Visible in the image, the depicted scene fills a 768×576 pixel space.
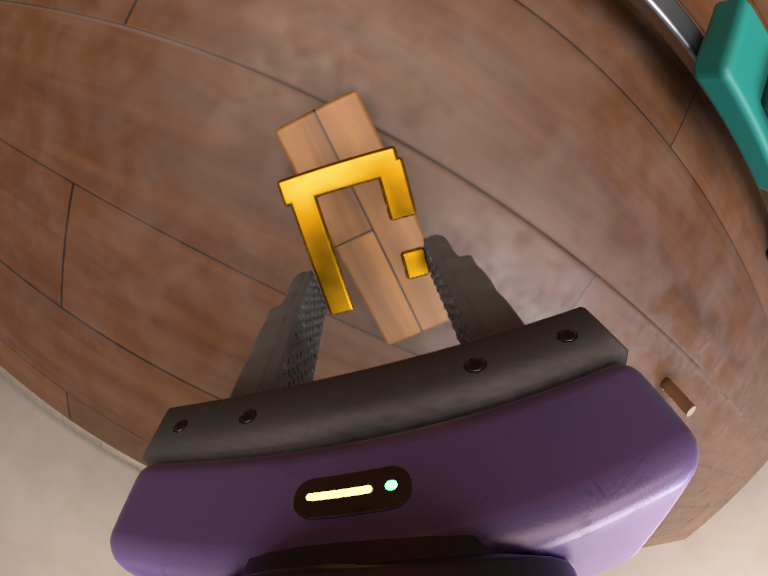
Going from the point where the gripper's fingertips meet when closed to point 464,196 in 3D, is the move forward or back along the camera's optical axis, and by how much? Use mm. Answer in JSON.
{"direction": "forward", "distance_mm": 55}

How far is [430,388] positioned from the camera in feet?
0.21

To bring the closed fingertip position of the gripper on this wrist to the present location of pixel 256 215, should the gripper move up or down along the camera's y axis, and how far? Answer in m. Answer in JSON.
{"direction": "up", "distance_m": 0.045}

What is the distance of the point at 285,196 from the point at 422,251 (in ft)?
0.24

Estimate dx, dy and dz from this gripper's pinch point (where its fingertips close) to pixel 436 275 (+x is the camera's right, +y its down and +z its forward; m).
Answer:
(0.029, 0.002, -0.034)

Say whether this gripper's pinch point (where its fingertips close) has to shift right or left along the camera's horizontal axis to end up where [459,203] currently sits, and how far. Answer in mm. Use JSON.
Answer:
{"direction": "right", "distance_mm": 60}

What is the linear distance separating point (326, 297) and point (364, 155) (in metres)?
0.08

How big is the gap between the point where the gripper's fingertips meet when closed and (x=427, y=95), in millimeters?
129

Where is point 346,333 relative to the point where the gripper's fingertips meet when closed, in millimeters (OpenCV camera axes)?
(-24, 44, 96)

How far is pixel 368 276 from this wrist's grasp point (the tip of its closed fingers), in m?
0.06

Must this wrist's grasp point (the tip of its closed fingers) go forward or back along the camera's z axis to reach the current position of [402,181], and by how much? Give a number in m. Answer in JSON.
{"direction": "back", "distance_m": 0.022}

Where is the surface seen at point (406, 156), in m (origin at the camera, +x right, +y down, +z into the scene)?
(0.015, -0.089, 0.227)

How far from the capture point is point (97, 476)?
4.149ft

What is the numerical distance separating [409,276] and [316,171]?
0.07 metres

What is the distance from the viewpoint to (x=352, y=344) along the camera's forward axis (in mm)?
286

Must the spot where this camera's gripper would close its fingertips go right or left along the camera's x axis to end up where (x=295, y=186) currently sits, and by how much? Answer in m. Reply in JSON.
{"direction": "left", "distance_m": 0.037}

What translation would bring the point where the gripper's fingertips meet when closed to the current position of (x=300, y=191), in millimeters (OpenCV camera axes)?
(-34, -39, -23)

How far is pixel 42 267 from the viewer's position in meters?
0.24

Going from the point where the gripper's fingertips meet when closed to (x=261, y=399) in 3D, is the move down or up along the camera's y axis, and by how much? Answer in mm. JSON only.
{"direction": "down", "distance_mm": 33}

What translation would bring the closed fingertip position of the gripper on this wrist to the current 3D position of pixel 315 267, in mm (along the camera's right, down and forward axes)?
(-29, -3, -7)
